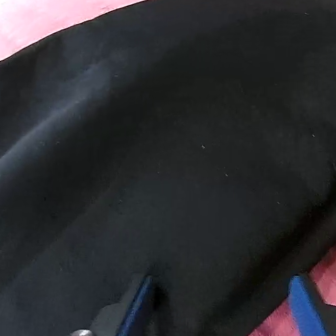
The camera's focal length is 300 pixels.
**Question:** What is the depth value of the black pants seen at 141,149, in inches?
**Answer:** 6.0 in

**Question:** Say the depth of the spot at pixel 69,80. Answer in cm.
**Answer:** 18.8 cm

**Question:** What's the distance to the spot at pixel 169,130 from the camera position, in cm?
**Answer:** 15.7 cm

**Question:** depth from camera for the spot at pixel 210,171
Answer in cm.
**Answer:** 14.2 cm

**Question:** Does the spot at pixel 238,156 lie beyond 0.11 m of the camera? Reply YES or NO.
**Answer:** YES

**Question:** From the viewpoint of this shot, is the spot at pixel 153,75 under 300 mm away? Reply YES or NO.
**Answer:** YES

